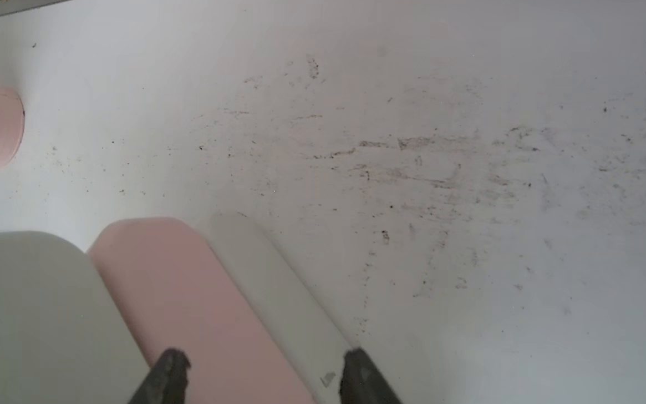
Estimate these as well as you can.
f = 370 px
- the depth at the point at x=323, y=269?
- Approximately 284 mm.
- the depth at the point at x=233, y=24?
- Approximately 303 mm.
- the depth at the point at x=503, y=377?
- Approximately 258 mm.
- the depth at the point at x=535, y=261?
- Approximately 253 mm.
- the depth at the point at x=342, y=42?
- Approximately 280 mm.
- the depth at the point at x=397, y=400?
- Approximately 84 mm.
